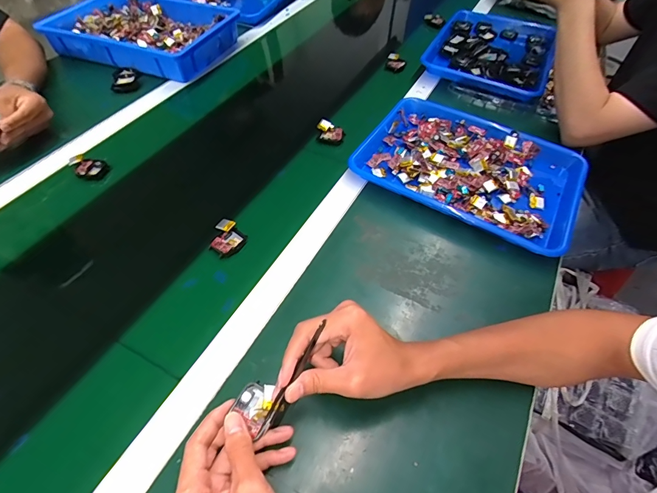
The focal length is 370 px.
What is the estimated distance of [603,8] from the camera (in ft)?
2.596

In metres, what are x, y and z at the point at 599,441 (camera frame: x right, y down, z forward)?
(0.462, 0.333, 0.638)

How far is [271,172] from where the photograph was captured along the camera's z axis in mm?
1417

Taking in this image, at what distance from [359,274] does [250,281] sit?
0.147 meters

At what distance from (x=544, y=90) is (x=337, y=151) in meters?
0.440

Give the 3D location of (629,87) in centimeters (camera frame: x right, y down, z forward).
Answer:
(46.8, -24.6, 58.1)

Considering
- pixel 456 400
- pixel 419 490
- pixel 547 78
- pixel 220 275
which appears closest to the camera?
pixel 419 490

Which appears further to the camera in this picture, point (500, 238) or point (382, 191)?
point (382, 191)

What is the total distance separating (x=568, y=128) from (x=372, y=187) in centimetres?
38.3

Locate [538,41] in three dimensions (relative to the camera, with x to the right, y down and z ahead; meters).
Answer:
(0.485, -0.474, 0.863)

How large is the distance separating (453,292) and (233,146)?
3.480ft

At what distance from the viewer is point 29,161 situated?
627 mm

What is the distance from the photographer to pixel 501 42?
0.883 m

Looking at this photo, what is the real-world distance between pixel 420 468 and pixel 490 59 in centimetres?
76.8

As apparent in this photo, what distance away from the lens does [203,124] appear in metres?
1.267

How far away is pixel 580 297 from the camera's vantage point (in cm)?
79.4

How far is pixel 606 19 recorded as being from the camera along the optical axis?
2.693 ft

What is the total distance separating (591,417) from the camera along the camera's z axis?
0.657 m

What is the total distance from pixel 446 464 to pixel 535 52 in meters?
0.878

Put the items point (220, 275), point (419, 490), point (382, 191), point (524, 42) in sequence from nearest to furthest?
point (419, 490)
point (220, 275)
point (382, 191)
point (524, 42)

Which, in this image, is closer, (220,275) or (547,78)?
(220,275)

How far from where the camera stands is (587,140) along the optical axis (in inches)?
25.27

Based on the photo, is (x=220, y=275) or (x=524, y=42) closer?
(x=220, y=275)
